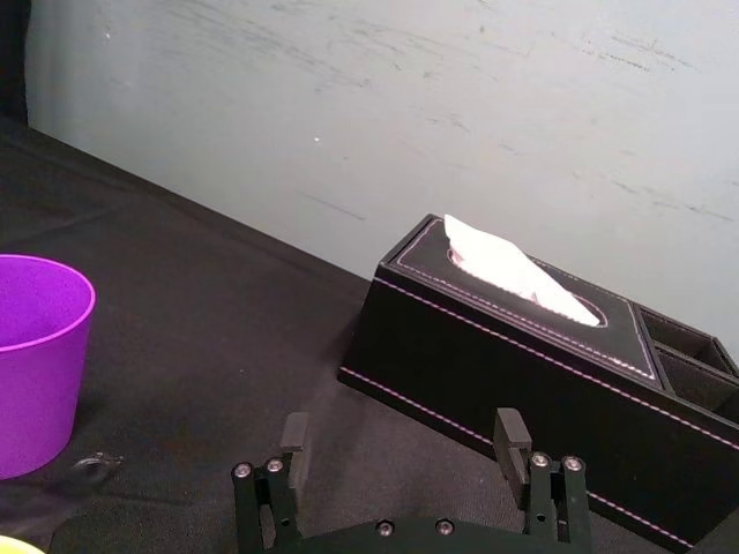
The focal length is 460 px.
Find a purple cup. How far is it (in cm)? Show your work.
Position in the image: (47, 299)
Opposite edges: (47, 260), (47, 462)
Size in the image = 462 - 260 = 202 px
Physical size ≈ 9.1 cm
Depth = focal length · physical size / size in the image = 460 · 9.1 / 202 = 20.7 cm
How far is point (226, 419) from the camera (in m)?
0.258
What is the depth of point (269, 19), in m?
0.636
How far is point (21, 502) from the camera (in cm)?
18.8
